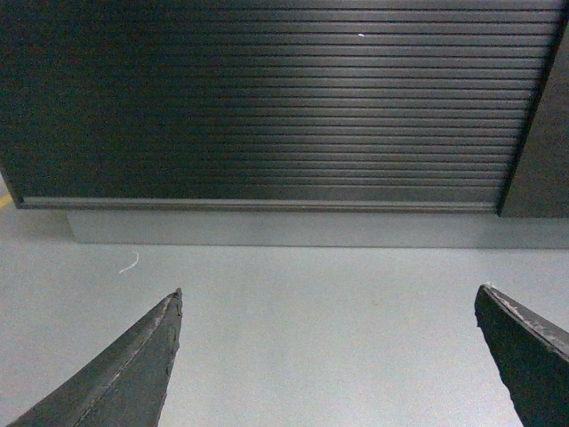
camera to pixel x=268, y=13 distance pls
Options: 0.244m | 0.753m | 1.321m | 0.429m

0.753m

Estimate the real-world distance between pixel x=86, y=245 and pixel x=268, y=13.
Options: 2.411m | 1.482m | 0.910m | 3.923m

0.910m

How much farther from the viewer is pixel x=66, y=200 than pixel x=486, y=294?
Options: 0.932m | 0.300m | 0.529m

0.932m

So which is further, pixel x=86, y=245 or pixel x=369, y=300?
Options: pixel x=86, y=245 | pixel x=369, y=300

pixel x=86, y=245

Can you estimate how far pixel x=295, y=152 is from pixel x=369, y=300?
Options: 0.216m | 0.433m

0.433m

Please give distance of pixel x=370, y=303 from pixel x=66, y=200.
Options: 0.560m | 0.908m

0.908m

